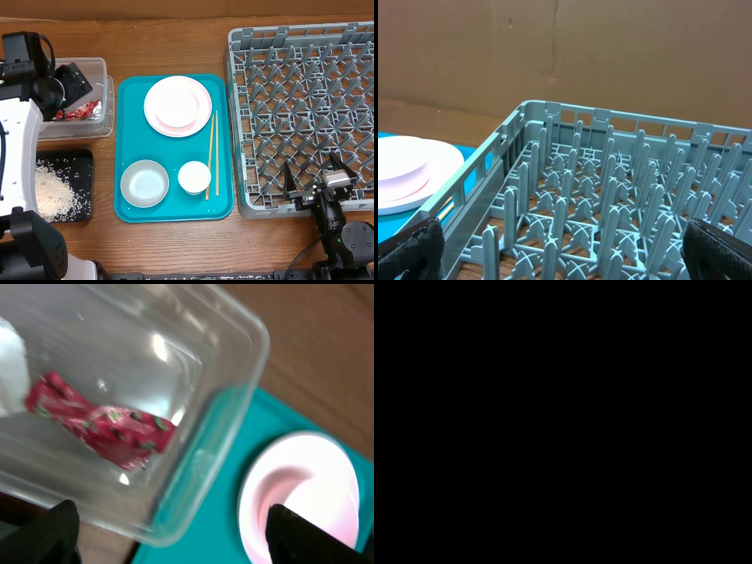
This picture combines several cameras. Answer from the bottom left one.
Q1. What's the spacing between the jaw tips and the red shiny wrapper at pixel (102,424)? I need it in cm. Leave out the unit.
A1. 15

